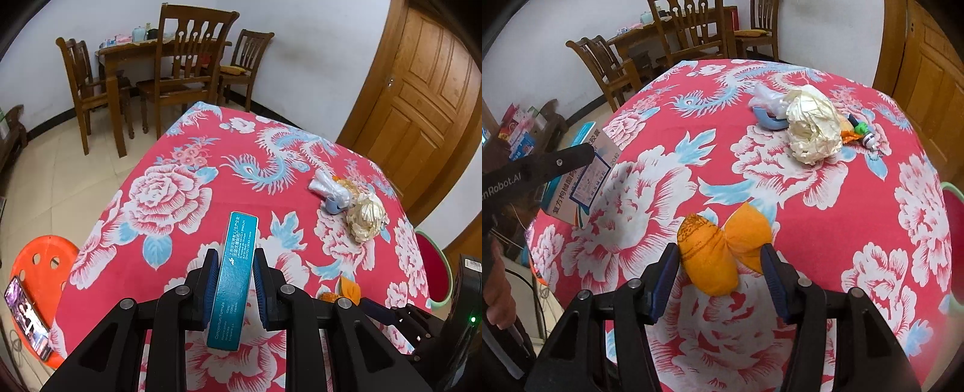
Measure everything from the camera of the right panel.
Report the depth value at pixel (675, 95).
Close to 10.9 inches.
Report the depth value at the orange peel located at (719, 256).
Close to 4.3 inches.
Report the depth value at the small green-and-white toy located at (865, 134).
Close to 6.0 inches.
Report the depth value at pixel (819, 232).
Close to 5.0 inches.
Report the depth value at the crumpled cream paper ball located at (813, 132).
Close to 5.1 inches.
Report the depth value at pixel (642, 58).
Close to 47.0 inches.
